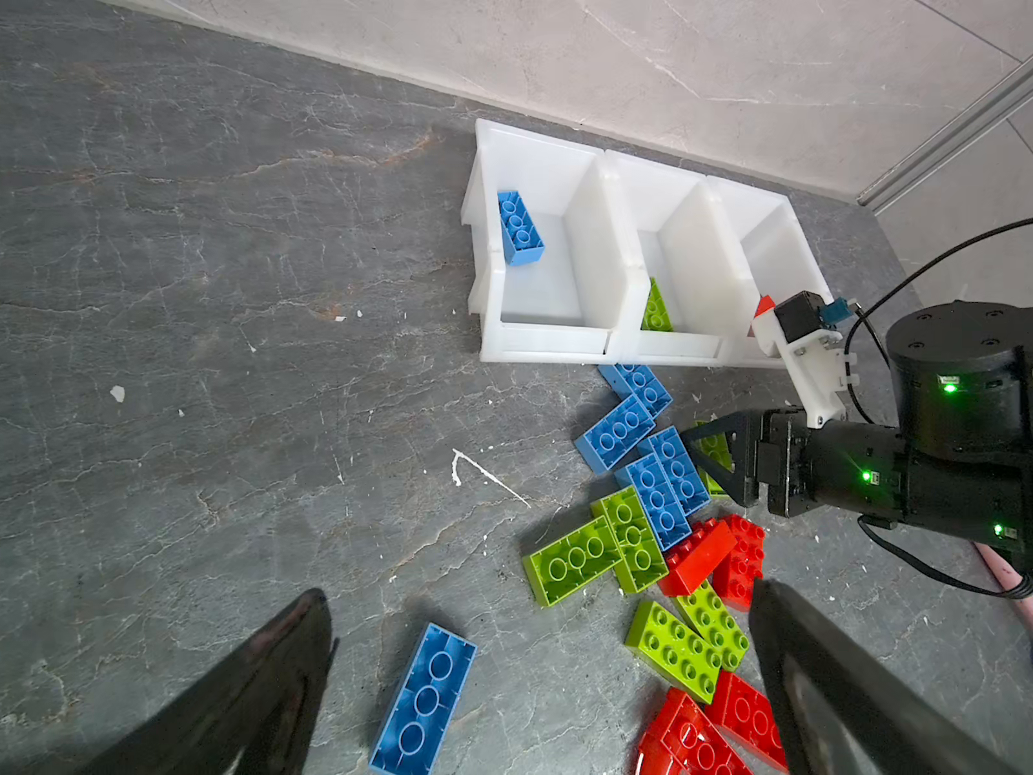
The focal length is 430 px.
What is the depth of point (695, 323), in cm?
44.3
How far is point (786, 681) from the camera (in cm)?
8.5
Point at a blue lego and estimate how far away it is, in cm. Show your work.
Pixel: (417, 719)
Edge pixels: (396, 694), (451, 716)
Size in the image = sqrt((451 - 396)**2 + (716 - 694)**2) = 59 px
True size ~ 3.2 cm
Depth = focal length * true size / size in the image = 430 * 3.2 / 59 = 23.3 cm
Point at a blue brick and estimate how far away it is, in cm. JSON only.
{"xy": [645, 475], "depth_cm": 34.6}
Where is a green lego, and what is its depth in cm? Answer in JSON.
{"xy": [641, 569], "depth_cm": 31.4}
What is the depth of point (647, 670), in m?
0.307
